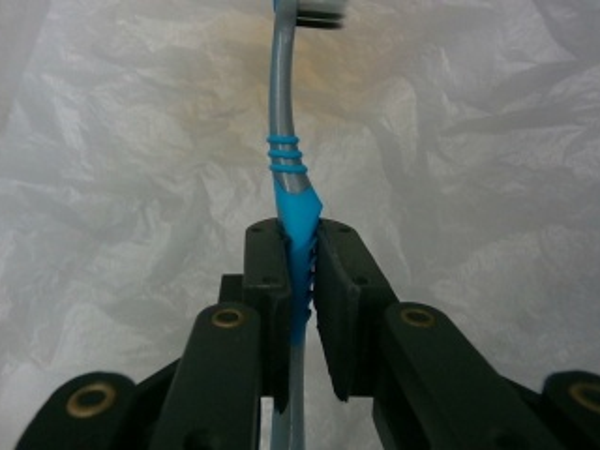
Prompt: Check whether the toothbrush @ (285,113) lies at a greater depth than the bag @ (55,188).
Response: nope

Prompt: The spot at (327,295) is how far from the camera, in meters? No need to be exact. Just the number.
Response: 0.09

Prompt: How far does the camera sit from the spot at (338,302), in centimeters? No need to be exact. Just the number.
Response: 8

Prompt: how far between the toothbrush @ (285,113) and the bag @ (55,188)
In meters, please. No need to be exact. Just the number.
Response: 0.14

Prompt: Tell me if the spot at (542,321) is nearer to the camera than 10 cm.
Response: nope

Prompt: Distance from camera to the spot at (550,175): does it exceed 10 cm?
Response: yep

